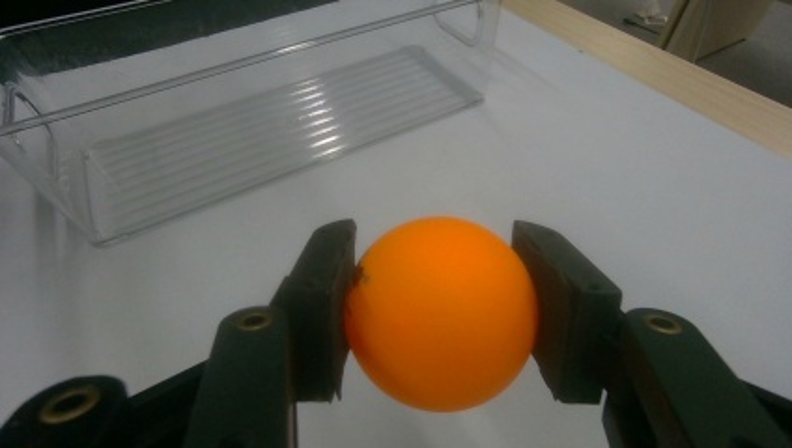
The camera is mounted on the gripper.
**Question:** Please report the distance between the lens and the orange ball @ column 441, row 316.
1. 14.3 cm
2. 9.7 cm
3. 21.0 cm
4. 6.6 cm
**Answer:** 4.

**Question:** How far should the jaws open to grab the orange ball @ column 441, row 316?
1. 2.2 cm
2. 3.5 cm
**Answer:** 2.

